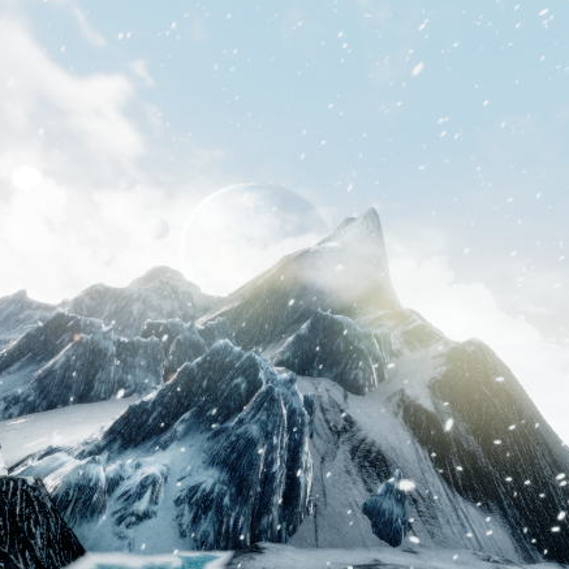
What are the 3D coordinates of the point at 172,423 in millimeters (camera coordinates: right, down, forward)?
(-3612, 4649, 14106)

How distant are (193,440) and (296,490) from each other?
3568mm

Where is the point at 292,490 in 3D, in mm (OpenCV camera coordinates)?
(302, 6486, 13107)

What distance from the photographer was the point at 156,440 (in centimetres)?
1334

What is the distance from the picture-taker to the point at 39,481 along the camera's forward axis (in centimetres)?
801

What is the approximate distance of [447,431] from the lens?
18557 millimetres

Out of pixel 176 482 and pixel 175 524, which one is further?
pixel 176 482

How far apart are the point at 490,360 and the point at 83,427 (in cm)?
2074

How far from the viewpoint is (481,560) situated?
470 inches

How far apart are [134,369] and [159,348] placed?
2.96 metres

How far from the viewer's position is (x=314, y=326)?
2356cm

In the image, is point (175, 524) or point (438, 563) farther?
point (438, 563)

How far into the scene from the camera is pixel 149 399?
15.1 meters

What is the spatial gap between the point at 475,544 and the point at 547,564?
3460mm

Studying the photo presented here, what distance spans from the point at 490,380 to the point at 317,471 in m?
12.1

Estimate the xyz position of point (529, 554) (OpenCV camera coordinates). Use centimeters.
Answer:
(880, 972, 1436)

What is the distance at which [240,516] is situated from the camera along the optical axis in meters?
11.3

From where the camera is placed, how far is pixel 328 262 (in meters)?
46.7

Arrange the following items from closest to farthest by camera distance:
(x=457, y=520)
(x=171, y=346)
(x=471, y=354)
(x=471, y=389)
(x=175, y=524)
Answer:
(x=175, y=524), (x=457, y=520), (x=471, y=389), (x=471, y=354), (x=171, y=346)

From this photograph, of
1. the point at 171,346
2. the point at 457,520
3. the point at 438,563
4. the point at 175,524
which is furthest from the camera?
the point at 171,346

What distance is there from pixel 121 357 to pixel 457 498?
67.4 ft

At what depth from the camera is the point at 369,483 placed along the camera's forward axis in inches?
589

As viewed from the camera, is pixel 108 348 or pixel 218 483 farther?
pixel 108 348
